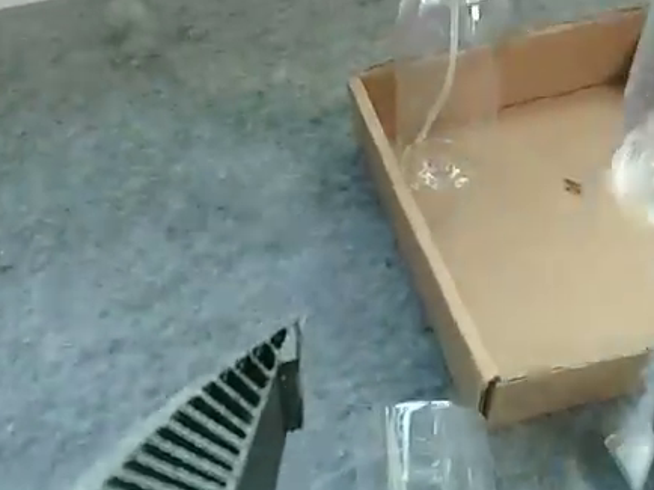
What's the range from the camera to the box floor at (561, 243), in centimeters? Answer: Estimated at 27.6 cm.
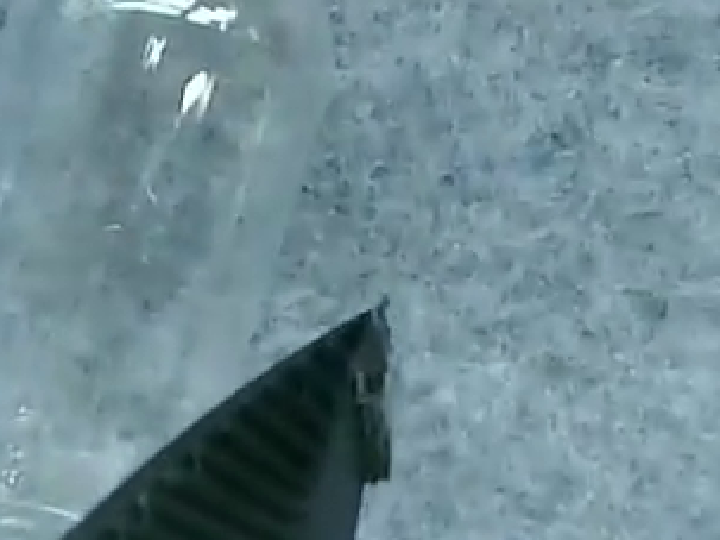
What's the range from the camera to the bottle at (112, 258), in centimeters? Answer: Estimated at 16.7 cm.
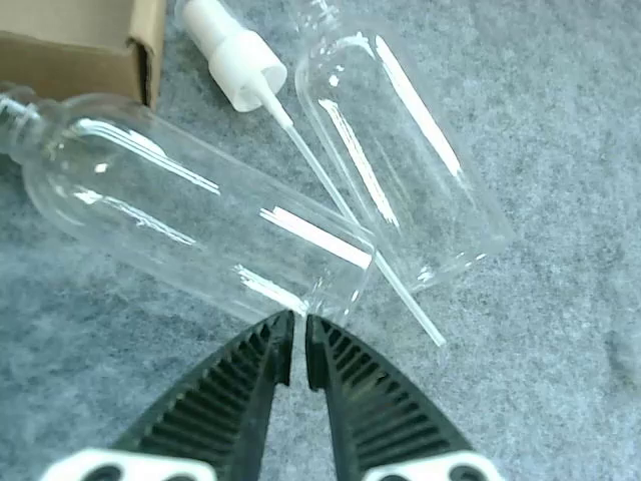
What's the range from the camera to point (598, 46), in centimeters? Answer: Estimated at 24.4 cm.
